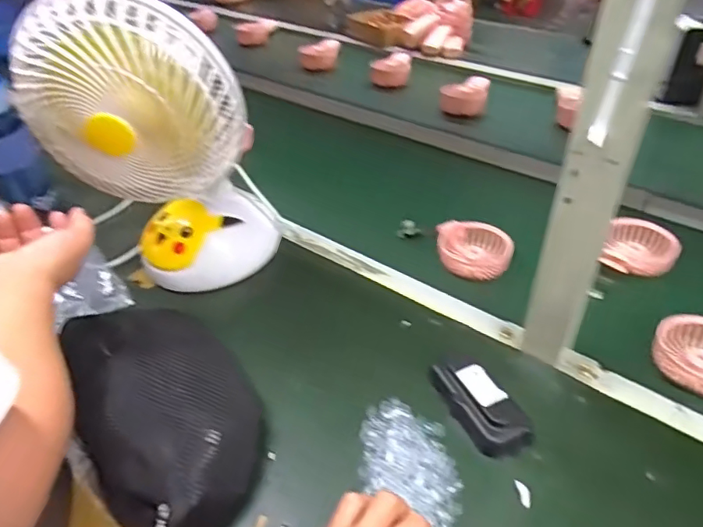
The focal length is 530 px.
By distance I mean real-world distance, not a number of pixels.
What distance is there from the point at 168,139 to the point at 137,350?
19.6cm

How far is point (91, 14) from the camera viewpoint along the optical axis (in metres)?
0.448

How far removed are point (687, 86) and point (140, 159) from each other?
1.014m

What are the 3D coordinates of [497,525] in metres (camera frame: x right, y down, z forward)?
(0.113, 0.203, 0.414)

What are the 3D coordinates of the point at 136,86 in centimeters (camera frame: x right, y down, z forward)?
(-18.5, -15.3, 46.1)

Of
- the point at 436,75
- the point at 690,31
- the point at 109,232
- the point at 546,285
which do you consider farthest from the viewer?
the point at 436,75

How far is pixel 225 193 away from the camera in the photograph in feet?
2.184

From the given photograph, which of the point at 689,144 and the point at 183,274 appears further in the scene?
the point at 689,144

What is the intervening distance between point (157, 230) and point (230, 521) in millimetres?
361

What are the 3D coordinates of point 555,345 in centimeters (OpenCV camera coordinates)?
(19.3, 7.8, 50.4)

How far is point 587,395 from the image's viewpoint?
0.495m

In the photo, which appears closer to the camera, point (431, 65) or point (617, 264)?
point (617, 264)

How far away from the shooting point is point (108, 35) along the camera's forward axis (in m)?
0.446

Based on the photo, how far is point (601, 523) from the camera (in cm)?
41.3

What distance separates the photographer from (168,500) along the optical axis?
15.39 inches

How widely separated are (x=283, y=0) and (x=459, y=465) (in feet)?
7.299

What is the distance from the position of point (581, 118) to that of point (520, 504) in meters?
0.304

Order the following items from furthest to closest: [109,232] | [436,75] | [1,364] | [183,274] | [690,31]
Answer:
[436,75]
[690,31]
[109,232]
[183,274]
[1,364]

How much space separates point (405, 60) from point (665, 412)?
3.284 feet

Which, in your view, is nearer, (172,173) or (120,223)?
(172,173)

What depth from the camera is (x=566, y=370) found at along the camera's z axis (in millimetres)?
532

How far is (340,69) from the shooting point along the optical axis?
1302mm

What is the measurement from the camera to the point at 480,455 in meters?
0.459
